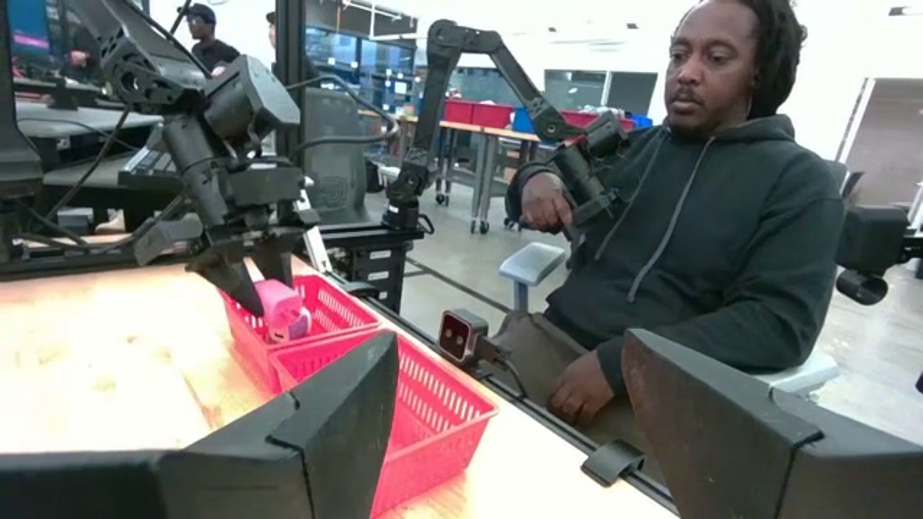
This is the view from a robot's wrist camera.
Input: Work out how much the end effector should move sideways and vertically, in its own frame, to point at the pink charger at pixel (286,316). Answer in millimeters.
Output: Left 186 mm, down 148 mm.
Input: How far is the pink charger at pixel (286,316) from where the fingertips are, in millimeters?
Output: Roughly 393 mm.
